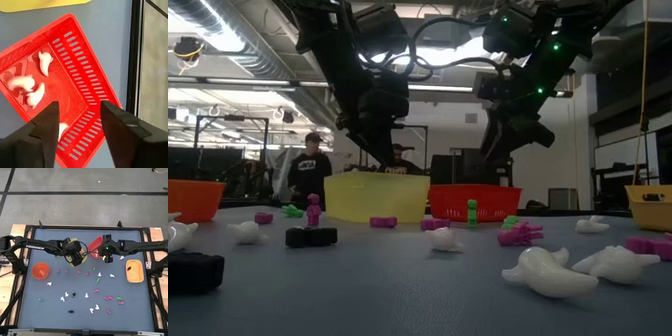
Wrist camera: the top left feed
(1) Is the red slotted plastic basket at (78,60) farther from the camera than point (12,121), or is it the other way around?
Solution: The red slotted plastic basket at (78,60), I'd say.
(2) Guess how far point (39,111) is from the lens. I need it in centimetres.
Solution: Point (39,111) sits about 19.6 cm away.
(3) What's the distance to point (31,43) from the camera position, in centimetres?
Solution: Maybe 14.4 cm.
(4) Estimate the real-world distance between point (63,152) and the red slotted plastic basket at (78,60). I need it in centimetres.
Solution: About 12.2 cm.
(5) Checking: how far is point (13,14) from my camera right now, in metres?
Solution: Close to 0.180 m.
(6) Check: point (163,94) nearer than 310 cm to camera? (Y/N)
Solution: Y
